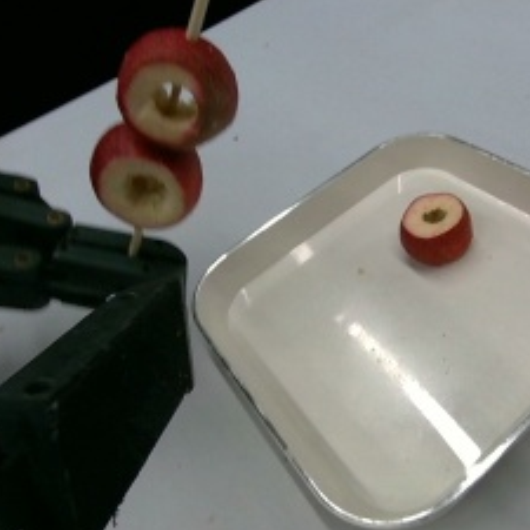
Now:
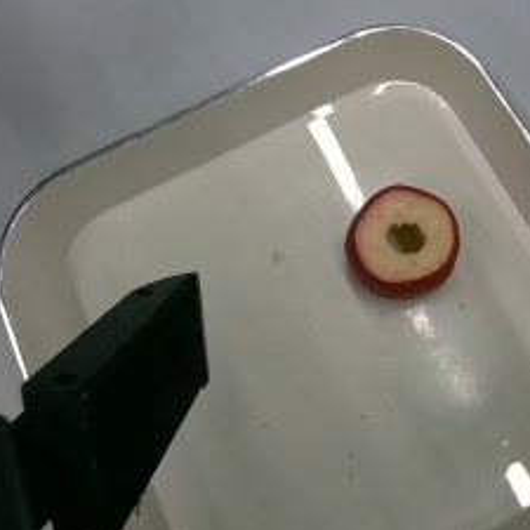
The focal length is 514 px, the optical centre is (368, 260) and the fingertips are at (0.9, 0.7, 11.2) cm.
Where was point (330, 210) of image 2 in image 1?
[389, 238]
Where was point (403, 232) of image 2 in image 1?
[432, 215]
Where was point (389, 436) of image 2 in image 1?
[465, 341]
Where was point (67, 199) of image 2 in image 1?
[225, 279]
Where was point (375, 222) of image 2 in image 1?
[414, 214]
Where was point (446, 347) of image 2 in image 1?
[484, 282]
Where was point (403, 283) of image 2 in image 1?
[439, 235]
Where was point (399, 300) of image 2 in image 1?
[446, 265]
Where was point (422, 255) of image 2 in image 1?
[446, 219]
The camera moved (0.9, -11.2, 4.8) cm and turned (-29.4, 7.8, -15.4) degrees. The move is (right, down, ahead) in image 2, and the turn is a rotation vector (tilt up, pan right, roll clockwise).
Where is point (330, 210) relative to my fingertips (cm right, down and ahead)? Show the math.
In image 1: (389, 238)
Lens distortion: small
With the camera's turn undone = (389, 238) rotated by (29.4, -7.8, 15.4) degrees = (362, -59)
Shift in y = -59 - 210 = -269 px
Pixels from centre = -59 - 260 = -319 px
Depth = (focal length * move down - pixels from centre * move ahead) / shift = (514 * (-11.2) - (-319) * 4.8) / (-269) = (-5756.8 - (-1531.2)) / (-269) = -4225.6 / (-269) = 15.7 cm
Right of the camera = (x - centre x) * depth / focal length = (330 - 368) * 15.7 / 514 = -1.2 cm
Down from the camera = (y - centre y) * depth / focal length = (210 - 260) * 15.7 / 514 = -1.5 cm
From the fingertips = (right, down, depth) - fingertips = (-1.2, -1.5, 15.7) - (0.9, 0.7, 11.2) = (-2.1, -2.2, 4.5) cm
Between the fingers? no
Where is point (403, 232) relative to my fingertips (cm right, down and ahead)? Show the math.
In image 1: (432, 215)
Lens distortion: small
With the camera's turn undone = (432, 215) rotated by (29.4, -7.8, 15.4) degrees = (418, -72)
Shift in y = -72 - 232 = -304 px
Pixels from centre = -72 - 260 = -332 px
Depth = (focal length * move down - pixels from centre * move ahead) / shift = (514 * (-11.2) - (-332) * 4.8) / (-304) = (-5756.8 - (-1593.6)) / (-304) = -4163.2 / (-304) = 13.7 cm
Right of the camera = (x - centre x) * depth / focal length = (403 - 368) * 13.7 / 514 = 0.9 cm
Down from the camera = (y - centre y) * depth / focal length = (232 - 260) * 13.7 / 514 = -0.7 cm
From the fingertips = (right, down, depth) - fingertips = (0.9, -0.7, 13.7) - (0.9, 0.7, 11.2) = (0.0, -1.4, 2.5) cm
Between the fingers? no
